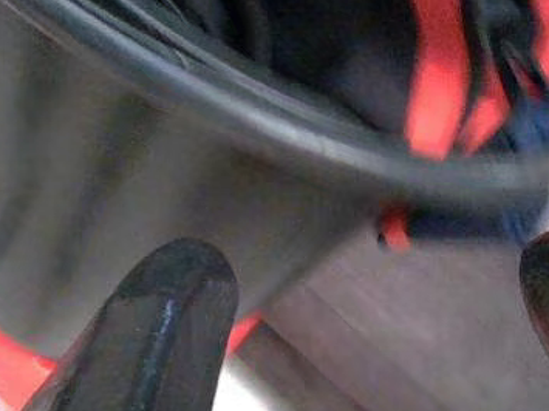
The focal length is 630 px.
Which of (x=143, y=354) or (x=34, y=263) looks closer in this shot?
(x=143, y=354)

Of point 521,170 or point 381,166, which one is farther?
point 521,170

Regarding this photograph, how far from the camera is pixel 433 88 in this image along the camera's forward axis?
0.19 meters

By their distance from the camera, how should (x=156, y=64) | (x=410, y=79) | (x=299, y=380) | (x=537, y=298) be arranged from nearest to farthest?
1. (x=537, y=298)
2. (x=156, y=64)
3. (x=410, y=79)
4. (x=299, y=380)

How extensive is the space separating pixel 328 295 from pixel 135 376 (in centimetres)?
63.2

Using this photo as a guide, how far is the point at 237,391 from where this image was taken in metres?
0.93

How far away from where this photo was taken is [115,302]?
2.86 inches

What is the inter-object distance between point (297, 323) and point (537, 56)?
493mm

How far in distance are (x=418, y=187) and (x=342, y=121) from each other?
0.03 metres

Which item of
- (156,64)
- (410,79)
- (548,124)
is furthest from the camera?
(548,124)

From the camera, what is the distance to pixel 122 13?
0.519 ft

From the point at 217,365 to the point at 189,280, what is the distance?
0.02m

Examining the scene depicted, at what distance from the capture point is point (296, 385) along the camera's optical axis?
814 mm

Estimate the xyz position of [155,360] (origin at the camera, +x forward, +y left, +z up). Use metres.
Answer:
(0.063, 0.012, -0.016)

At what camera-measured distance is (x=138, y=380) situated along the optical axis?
0.198ft

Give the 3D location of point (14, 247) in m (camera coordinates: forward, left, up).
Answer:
(0.308, 0.128, -0.021)

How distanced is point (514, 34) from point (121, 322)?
0.921ft

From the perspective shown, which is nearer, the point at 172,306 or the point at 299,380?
the point at 172,306

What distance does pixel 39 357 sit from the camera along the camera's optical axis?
38.6cm

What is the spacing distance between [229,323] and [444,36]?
118mm

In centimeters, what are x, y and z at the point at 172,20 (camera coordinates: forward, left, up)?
(16.2, 2.6, 4.6)

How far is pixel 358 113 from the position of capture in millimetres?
202

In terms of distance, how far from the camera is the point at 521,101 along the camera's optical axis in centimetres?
25.4
